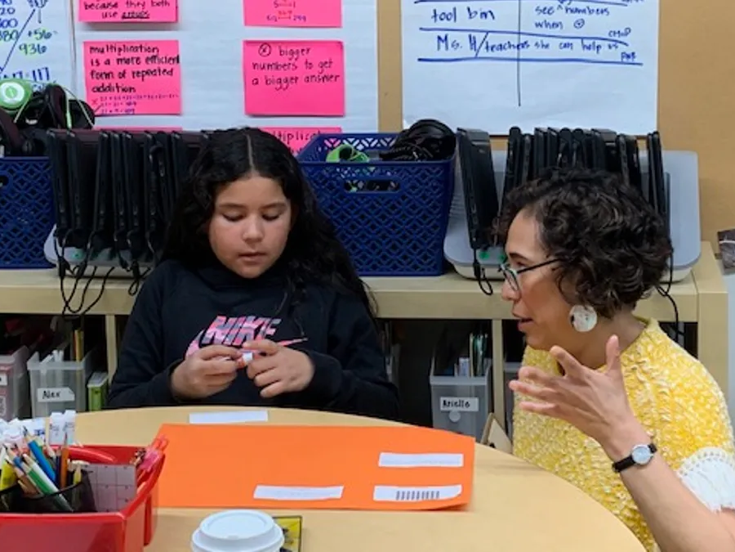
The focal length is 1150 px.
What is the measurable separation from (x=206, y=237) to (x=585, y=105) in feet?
2.86

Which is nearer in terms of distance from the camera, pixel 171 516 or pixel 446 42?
pixel 171 516

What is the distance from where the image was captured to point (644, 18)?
2.31 metres

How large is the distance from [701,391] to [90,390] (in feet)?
4.15

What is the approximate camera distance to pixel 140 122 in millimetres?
2515

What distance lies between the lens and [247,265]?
1.93 meters

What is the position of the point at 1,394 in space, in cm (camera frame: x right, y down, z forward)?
(-71, 23, 225)

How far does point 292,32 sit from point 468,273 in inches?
26.9

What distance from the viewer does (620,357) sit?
138 cm

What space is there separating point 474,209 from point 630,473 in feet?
2.85

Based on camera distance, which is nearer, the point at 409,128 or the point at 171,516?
the point at 171,516

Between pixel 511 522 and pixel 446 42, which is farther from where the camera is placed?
pixel 446 42

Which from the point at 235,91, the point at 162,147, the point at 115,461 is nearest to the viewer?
the point at 115,461

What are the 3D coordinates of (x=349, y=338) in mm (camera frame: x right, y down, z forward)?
(-30, 107, 1967)

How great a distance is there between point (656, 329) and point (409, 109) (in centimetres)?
108

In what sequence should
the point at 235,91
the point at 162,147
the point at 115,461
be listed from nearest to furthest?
the point at 115,461 < the point at 162,147 < the point at 235,91

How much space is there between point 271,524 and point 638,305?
1034 millimetres

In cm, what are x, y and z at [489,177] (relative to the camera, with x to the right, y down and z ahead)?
(22, -18, 212)

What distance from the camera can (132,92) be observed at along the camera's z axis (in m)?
2.50

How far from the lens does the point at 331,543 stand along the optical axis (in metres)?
1.20

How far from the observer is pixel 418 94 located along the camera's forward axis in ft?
7.90

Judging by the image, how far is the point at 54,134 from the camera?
209 cm

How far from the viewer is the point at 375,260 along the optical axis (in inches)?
85.2
